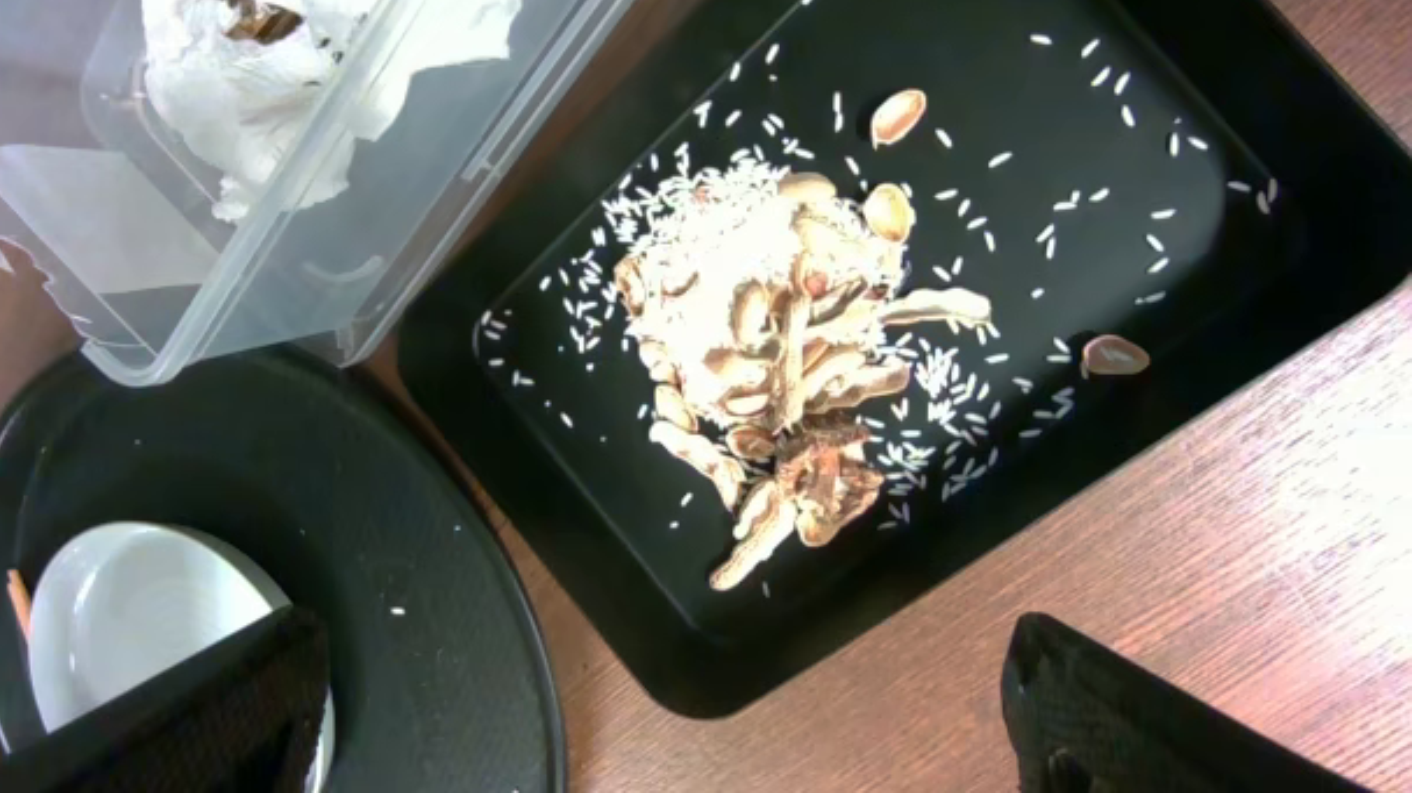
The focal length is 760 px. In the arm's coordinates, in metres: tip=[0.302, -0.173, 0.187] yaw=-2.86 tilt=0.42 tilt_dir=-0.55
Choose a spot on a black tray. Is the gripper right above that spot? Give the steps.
Black tray: at (929, 24)
Going straight down, the gripper lands at: (807, 415)
Error right in the picture ≈ 0.034 m
Error up in the picture ≈ 0.130 m
Picture right, in the arm's axes = (cos(yaw), sin(yaw)) = (cos(-2.86), sin(-2.86)) = (-0.961, -0.278)
Picture up, in the arm's axes = (-sin(yaw), cos(yaw)) = (0.278, -0.961)
Move = error right * picture right + error up * picture up = 0.034 * (-0.961, -0.278) + 0.130 * (0.278, -0.961) = (0.003, -0.134) m
Target = tip + move = (0.302, -0.173) + (0.003, -0.134) = (0.305, -0.307) m
Length of the move = sqrt(0.003^2 + (-0.134)^2) = 0.134 m
Lined up (within 0.02 m)? 0.134 >= 0.02, so no
